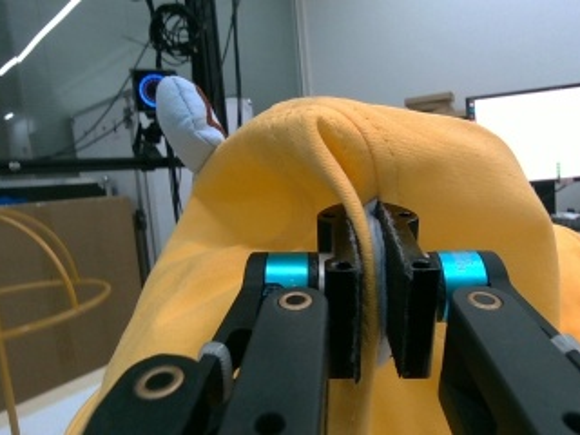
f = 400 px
- Say the depth of the hat at pixel (446, 191). [inches]
- Around 4.9 in
- Which one is less deep in the scene, point (401, 356) or point (98, 316)?
- Point (401, 356)
- Could you check if point (249, 321) is closer to the camera than 1.4 in? Answer yes or no.
- No
- Tell me which of point (109, 296) and point (280, 178) sits nearer to the lens.
- Point (280, 178)
